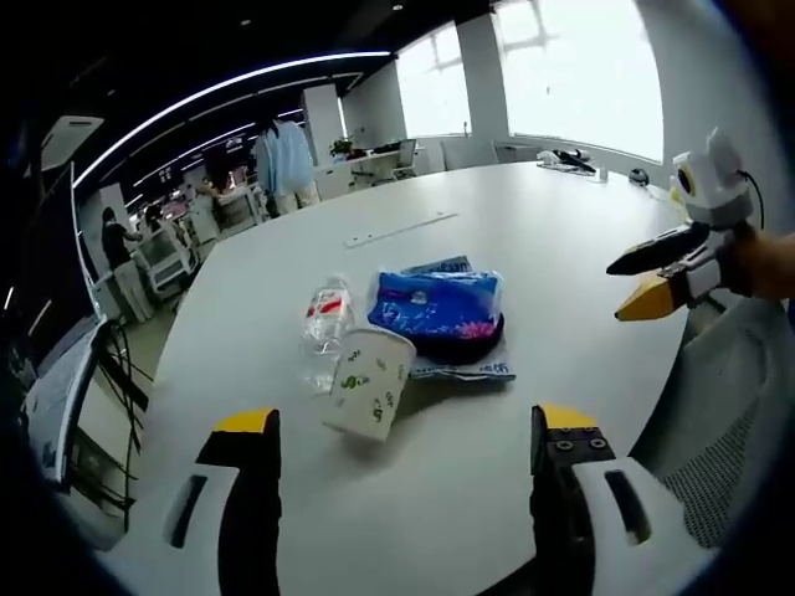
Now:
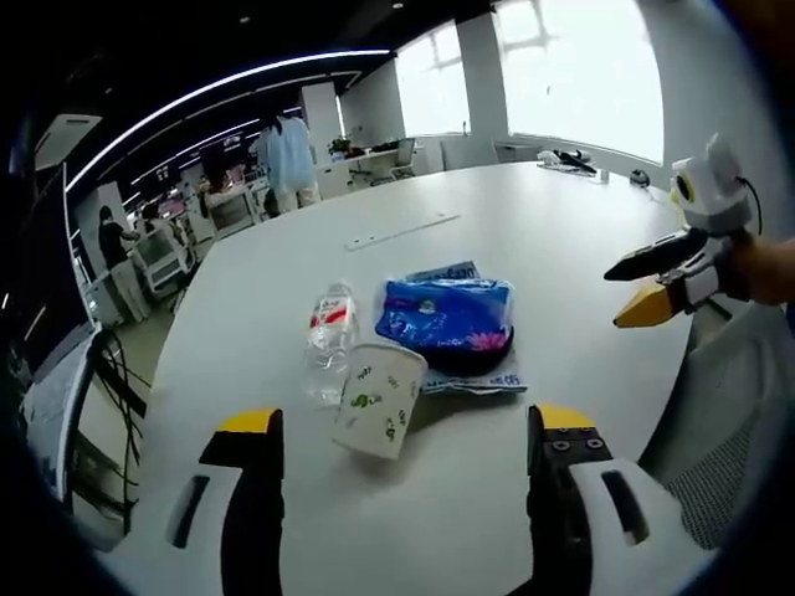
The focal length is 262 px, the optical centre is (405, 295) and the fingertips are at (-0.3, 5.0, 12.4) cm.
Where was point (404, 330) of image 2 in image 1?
[396, 319]
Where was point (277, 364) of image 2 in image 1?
[275, 355]
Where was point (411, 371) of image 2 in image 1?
[399, 355]
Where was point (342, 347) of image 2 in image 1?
[336, 335]
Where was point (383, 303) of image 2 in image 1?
[376, 294]
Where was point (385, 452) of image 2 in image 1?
[373, 433]
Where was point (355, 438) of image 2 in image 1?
[344, 418]
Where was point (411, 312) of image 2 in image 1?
[403, 303]
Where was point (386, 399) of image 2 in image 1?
[374, 380]
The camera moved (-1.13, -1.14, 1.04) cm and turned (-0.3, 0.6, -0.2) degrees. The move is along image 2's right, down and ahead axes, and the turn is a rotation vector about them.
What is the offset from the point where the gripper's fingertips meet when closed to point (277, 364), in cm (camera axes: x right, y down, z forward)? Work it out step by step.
In image 1: (275, 355)
Lens distortion: too large to triangulate
Depth by eye ≈ 29.6 cm
Right of the camera ≈ -16.3 cm
Down from the camera ≈ 8.8 cm
Offset = (right, down, depth) − fingertips = (-16.3, 8.8, 29.6) − (-0.3, 5.0, 12.4) = (-16.0, 3.8, 17.2) cm
Between the fingers? no
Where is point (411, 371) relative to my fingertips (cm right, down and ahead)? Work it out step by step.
In image 1: (399, 355)
Lens distortion: too large to triangulate
Depth by eye ≈ 18.8 cm
Right of the camera ≈ 0.4 cm
Down from the camera ≈ 5.7 cm
Offset = (right, down, depth) − fingertips = (0.4, 5.7, 18.8) − (-0.3, 5.0, 12.4) = (0.7, 0.7, 6.4) cm
Between the fingers? no
